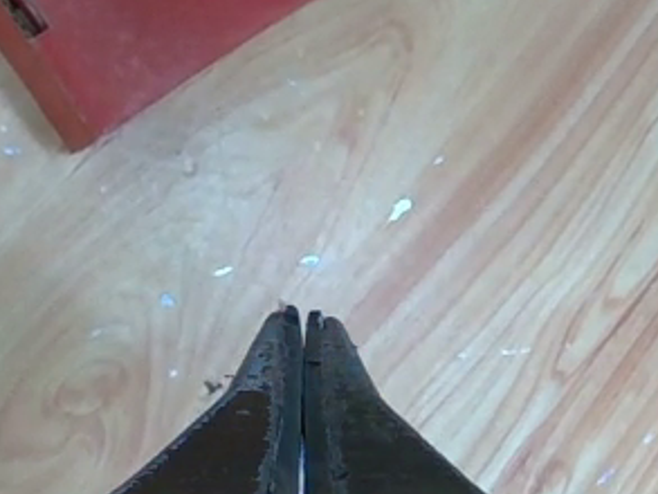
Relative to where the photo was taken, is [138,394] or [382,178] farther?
[382,178]

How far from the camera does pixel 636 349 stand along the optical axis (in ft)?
0.868

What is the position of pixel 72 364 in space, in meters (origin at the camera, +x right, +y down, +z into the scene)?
(-0.055, 0.025, 0.207)

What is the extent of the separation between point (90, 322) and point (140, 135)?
0.042 m

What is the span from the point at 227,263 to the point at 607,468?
0.120 metres

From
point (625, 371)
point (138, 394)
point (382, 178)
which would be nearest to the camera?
point (138, 394)

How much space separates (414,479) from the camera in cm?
8.6

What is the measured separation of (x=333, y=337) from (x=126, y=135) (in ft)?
0.312

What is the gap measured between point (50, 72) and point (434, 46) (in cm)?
9.8

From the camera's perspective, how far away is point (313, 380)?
0.113m

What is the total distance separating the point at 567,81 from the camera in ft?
0.830

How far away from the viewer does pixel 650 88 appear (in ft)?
0.864

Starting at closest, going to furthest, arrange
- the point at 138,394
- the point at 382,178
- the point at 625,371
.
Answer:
the point at 138,394, the point at 382,178, the point at 625,371

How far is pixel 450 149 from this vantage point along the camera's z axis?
9.45 inches

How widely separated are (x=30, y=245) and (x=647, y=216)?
0.162 m

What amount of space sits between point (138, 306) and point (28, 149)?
0.041 metres

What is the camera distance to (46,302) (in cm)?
20.4

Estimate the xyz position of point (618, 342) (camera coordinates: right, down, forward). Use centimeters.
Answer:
(7.8, 2.5, 26.2)

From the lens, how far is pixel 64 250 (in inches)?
8.08

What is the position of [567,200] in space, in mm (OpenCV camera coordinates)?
(62, -12, 254)

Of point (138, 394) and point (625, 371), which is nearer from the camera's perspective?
point (138, 394)

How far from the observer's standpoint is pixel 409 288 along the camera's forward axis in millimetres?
237
